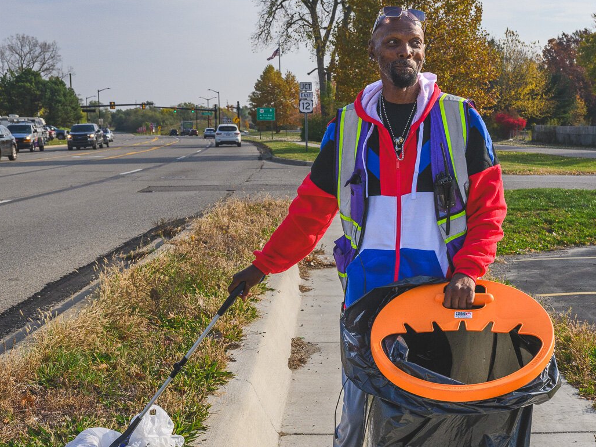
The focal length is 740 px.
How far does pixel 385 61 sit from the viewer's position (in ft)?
8.77

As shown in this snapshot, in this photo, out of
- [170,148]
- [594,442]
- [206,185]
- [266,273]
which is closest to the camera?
[266,273]

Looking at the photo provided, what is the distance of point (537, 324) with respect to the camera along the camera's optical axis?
7.35ft

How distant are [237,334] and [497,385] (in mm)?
3013

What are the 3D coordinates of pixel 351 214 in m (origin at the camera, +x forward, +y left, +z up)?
(2.66, -0.19, 0.03)

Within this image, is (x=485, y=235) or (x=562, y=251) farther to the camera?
(x=562, y=251)

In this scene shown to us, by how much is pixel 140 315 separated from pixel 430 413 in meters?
3.61

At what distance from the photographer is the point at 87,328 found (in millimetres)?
4689

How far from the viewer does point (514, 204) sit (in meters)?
13.0

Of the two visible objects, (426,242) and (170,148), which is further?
(170,148)

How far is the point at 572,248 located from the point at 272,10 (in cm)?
4265

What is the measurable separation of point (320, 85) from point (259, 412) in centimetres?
4904

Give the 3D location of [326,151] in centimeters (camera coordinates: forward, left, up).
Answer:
(279, -11, 27)

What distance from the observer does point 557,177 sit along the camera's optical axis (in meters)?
23.0

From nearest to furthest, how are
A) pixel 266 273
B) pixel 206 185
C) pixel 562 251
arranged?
1. pixel 266 273
2. pixel 562 251
3. pixel 206 185

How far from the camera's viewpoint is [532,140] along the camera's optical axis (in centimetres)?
6895

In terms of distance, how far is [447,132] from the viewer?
101 inches

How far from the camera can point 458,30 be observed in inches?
1165

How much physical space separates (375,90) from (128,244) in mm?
7315

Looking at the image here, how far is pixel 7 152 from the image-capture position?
112 feet

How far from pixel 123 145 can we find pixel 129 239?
5271cm

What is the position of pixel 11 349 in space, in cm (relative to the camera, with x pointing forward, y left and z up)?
(458, 171, -76)
